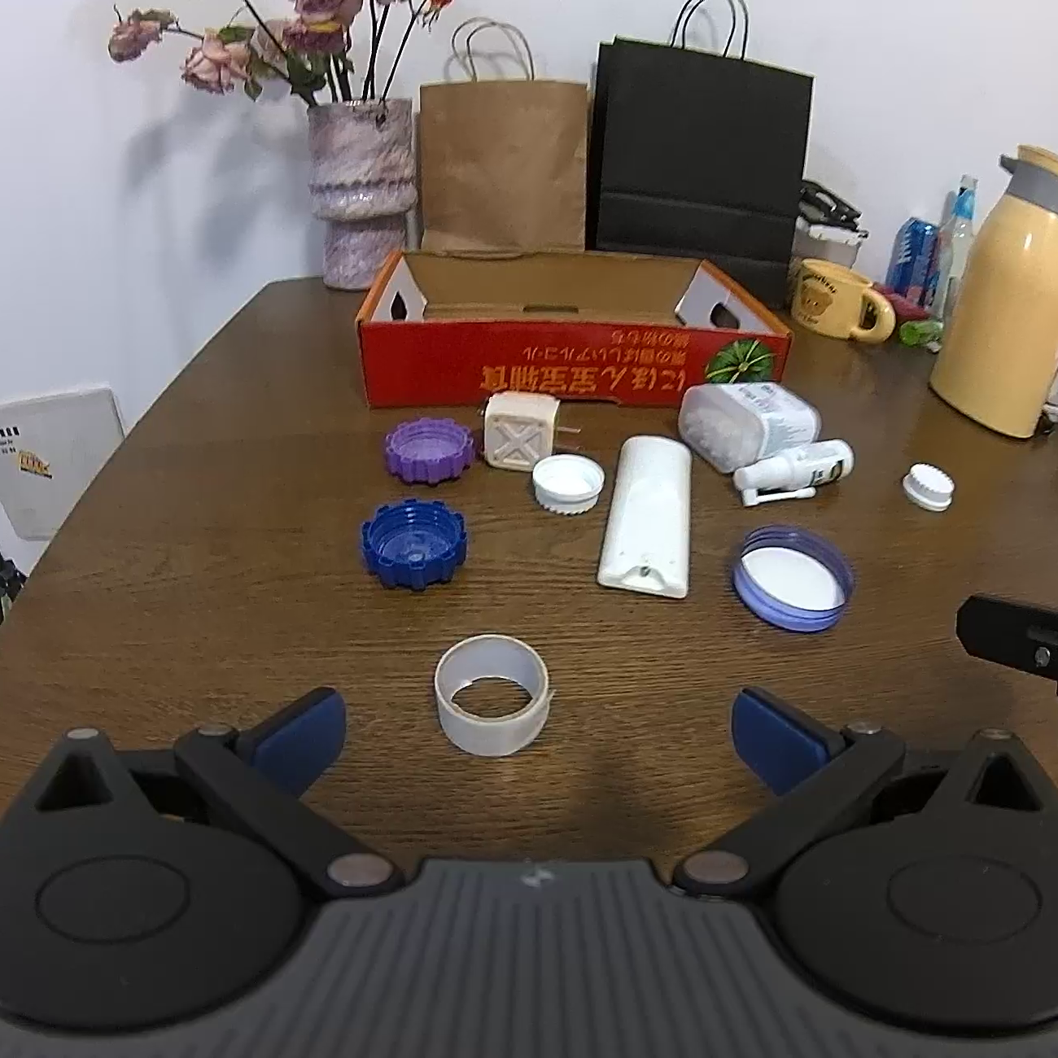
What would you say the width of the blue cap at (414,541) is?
Around 54 mm across.
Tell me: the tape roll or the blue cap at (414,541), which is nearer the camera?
I'd say the tape roll.
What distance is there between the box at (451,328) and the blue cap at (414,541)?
It comes to 176 mm.
